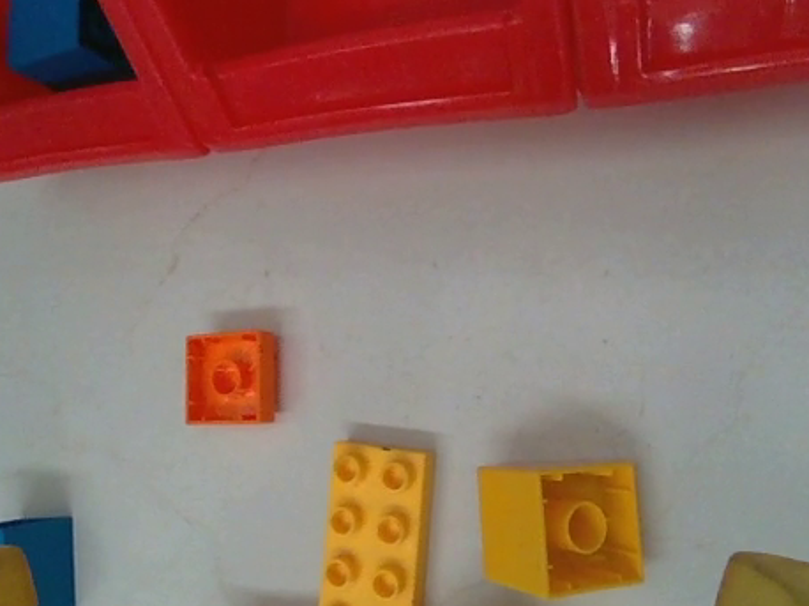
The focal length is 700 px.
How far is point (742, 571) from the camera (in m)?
0.088
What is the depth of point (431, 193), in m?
0.225
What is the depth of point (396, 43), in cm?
18.5
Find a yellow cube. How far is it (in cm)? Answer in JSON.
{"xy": [562, 527], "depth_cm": 17.5}
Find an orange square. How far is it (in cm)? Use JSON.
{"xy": [232, 375], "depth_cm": 24.4}
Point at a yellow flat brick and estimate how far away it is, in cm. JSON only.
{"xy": [378, 550], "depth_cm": 21.1}
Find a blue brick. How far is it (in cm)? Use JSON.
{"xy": [66, 30], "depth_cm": 26.0}
